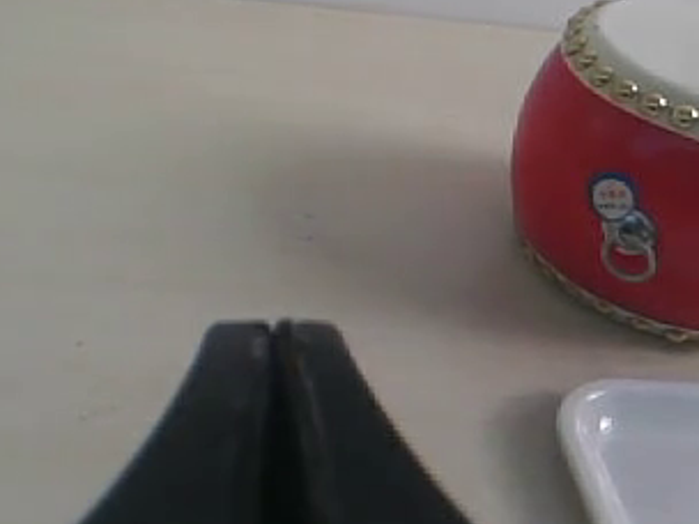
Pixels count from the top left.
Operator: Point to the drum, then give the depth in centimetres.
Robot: (690,171), 45.2 cm
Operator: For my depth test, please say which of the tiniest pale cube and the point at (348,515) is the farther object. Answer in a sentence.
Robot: I can't spot any tiniest pale cube.
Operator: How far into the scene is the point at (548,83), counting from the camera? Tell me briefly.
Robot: About 49.9 cm.
